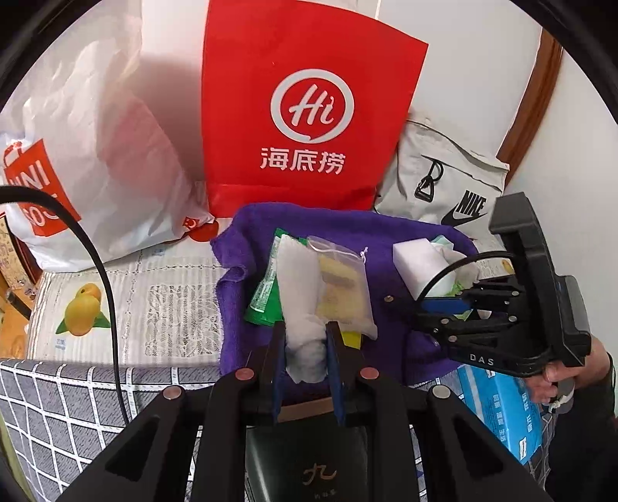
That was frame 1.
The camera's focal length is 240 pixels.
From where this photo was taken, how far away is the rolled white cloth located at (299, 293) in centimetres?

12.9

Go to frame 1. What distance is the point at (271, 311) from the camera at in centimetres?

21.2

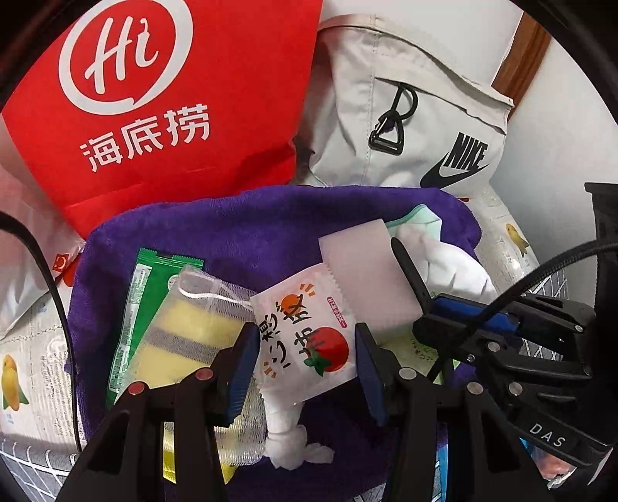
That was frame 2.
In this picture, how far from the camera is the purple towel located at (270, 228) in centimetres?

18.5

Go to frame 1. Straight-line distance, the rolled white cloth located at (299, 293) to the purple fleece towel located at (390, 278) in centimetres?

18.9

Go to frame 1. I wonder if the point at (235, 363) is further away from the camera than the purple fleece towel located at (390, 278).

no

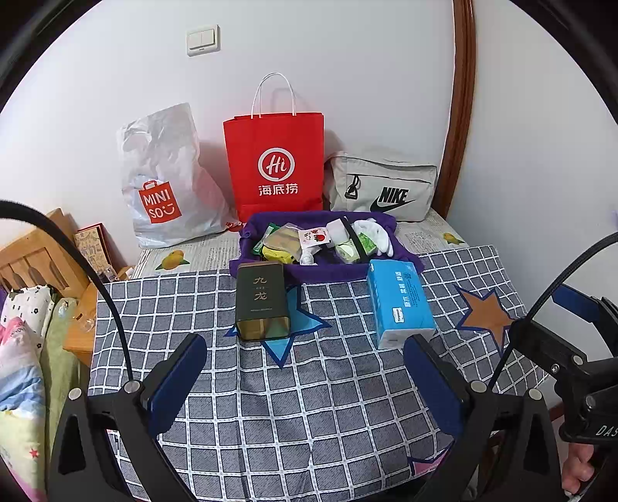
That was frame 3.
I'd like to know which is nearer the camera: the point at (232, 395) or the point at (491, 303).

point at (232, 395)

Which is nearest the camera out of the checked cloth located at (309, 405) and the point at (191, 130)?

checked cloth located at (309, 405)

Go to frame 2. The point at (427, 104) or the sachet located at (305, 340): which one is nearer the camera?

sachet located at (305, 340)

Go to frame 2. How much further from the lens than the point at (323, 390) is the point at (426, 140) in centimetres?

6.4

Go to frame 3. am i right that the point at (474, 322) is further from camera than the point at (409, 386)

yes

